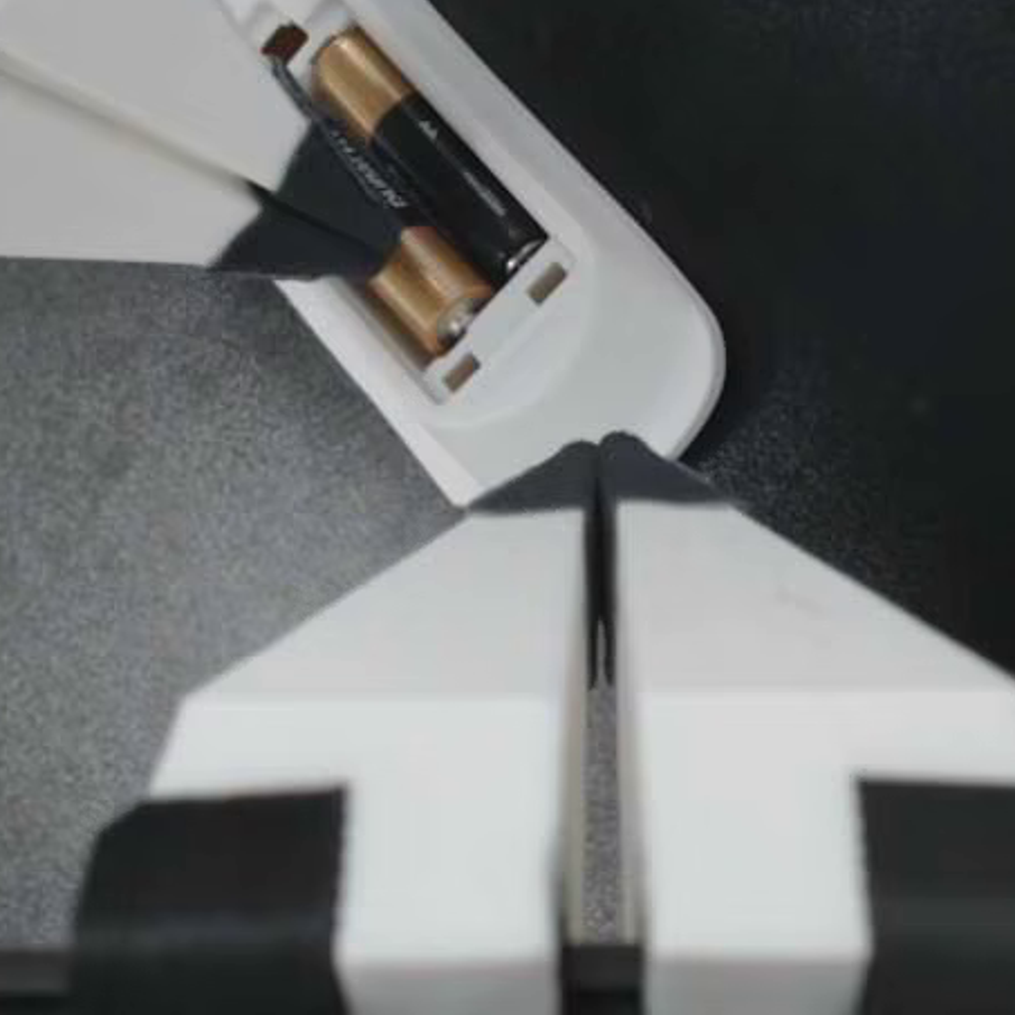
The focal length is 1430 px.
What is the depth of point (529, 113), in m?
0.246
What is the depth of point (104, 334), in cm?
27.7
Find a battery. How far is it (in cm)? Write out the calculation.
Pixel: (364, 86)
Edge pixels: (403, 173), (451, 129)
Size in the image = √((451 - 403)² + (173 - 129)²) = 65 px
Real size ≈ 1.1 cm
Distance = focal length × real size / size in the image = 1430 × 1.1 / 65 = 24.2 cm
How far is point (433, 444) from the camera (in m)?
0.251
